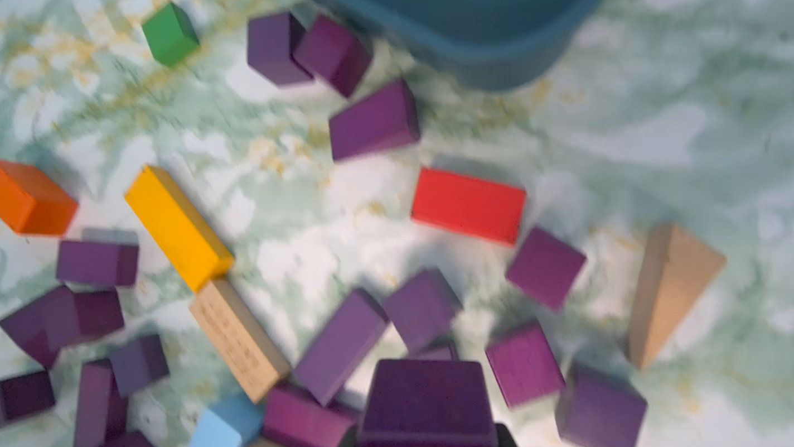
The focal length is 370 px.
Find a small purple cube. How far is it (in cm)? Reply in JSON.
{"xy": [331, 52], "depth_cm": 21.4}
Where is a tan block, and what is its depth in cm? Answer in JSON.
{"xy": [249, 352], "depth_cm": 22.7}
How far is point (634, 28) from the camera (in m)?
0.205
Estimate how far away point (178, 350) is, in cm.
25.5
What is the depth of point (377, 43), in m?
0.239
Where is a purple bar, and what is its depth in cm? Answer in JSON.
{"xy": [357, 325], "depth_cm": 21.4}
